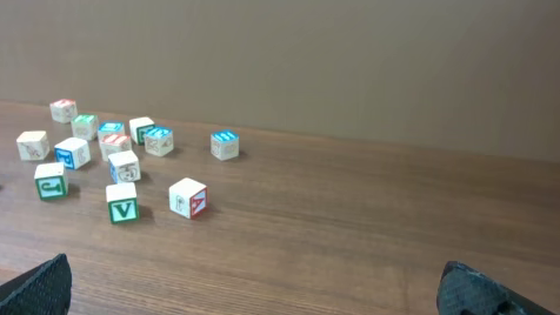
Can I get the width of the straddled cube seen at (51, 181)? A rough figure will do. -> Roughly 3 centimetres.
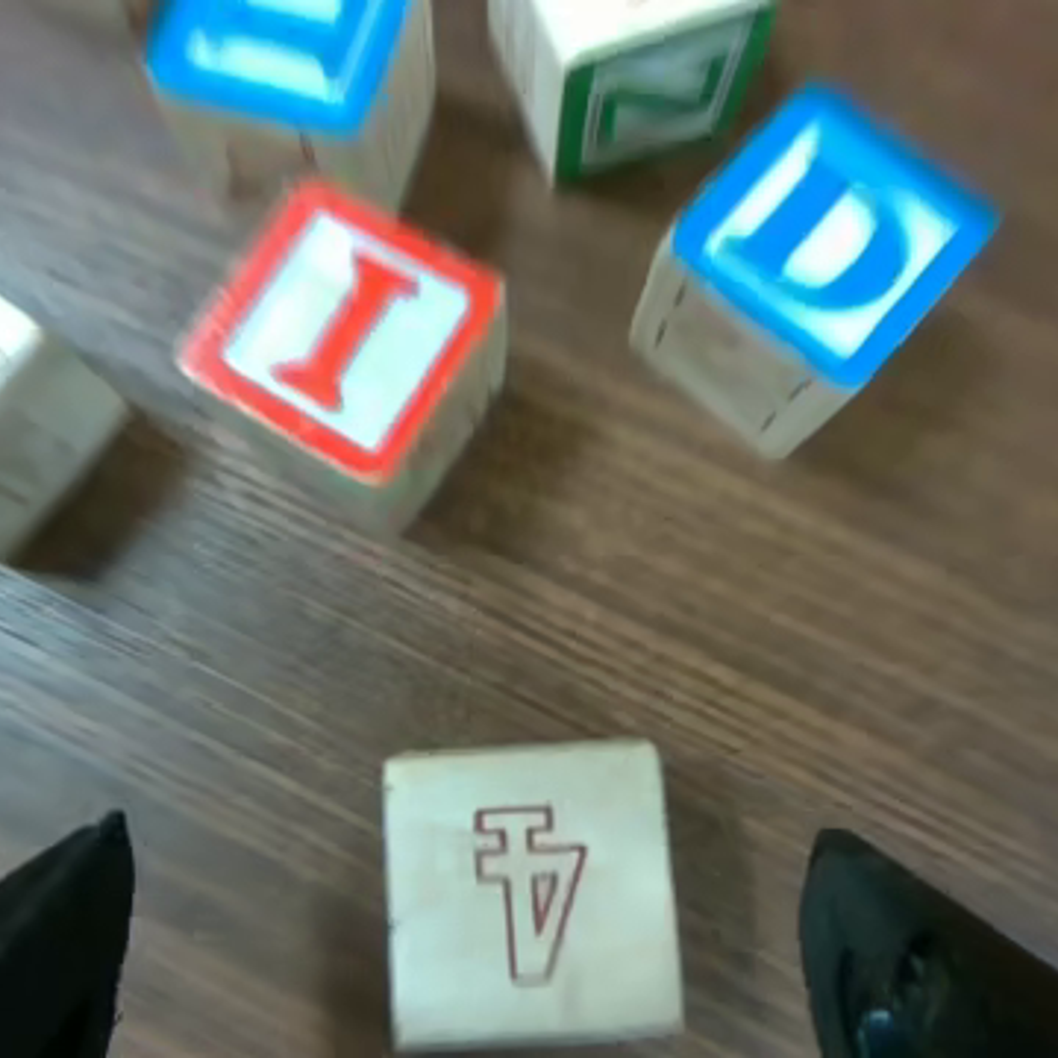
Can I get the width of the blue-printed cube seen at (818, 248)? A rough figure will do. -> Roughly 4 centimetres.
